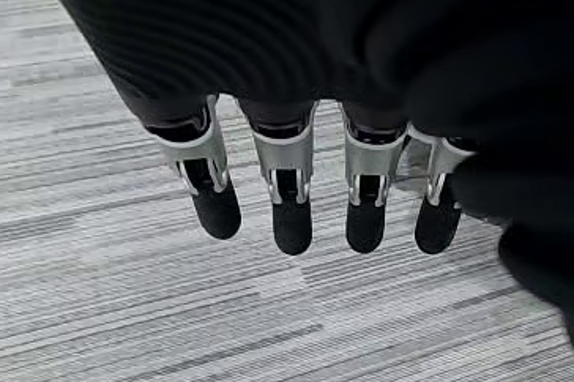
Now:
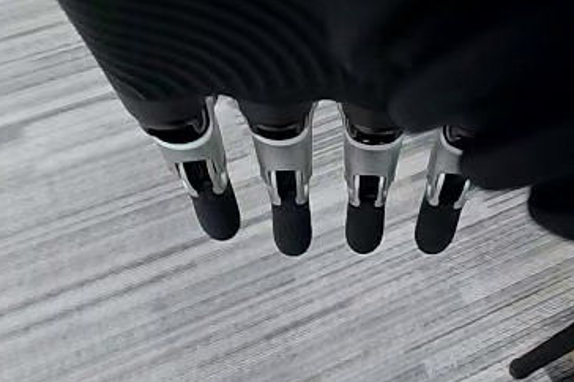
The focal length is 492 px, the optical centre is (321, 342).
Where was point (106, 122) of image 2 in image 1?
[157, 220]
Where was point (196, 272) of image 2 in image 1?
out of view
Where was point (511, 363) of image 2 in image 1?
out of view
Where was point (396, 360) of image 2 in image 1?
out of view
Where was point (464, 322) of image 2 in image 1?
out of view
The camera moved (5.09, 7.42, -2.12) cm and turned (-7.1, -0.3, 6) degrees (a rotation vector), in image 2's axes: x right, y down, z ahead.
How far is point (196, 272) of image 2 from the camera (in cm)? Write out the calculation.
In image 1: out of view, so can't triangulate
Estimated depth ≈ 61.3 cm
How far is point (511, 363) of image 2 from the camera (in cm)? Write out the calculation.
In image 1: out of view, so can't triangulate
Estimated depth ≈ 59.6 cm
